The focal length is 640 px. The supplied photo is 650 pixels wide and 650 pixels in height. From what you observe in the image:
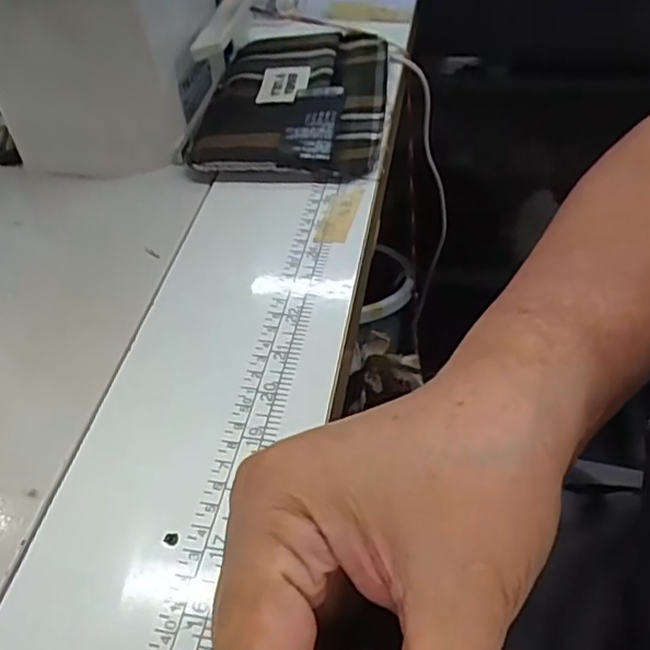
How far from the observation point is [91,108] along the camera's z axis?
405mm

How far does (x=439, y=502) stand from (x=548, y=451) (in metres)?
0.034

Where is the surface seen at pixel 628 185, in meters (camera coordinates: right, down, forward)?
(0.126, -0.058, 0.265)

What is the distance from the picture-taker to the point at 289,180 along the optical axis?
41.0 cm

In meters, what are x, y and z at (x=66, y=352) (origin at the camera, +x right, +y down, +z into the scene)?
(-0.132, 0.014, 0.328)

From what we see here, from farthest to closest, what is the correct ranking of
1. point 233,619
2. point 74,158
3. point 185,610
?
point 74,158, point 185,610, point 233,619

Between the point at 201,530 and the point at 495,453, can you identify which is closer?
the point at 495,453

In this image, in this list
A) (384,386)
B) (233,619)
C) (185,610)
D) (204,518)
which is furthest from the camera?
(384,386)

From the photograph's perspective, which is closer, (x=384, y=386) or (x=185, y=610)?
(x=185, y=610)

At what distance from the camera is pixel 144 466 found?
0.898 feet

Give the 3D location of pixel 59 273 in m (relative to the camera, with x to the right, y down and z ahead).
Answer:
(-0.154, -0.030, 0.373)

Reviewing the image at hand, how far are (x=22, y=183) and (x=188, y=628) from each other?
12.98 inches

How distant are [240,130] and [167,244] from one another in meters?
0.106

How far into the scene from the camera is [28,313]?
13.85 inches

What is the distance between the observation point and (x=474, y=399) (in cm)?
16.5

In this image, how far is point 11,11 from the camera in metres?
0.362

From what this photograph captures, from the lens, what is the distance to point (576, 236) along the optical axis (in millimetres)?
247

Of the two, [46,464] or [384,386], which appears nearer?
[46,464]

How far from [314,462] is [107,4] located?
32.5 centimetres

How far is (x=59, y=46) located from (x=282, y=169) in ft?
0.487

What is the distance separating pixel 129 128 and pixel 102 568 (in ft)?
0.929

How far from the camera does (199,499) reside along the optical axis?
0.260 m

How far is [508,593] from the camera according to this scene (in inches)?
5.70
